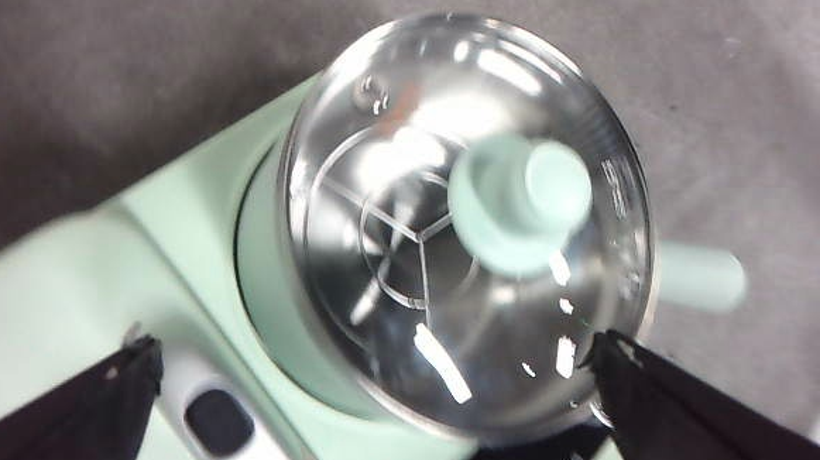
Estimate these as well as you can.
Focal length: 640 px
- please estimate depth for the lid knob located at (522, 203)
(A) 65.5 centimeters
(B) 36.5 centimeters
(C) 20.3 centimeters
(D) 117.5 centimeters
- C
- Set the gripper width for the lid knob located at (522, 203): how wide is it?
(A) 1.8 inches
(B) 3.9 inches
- A
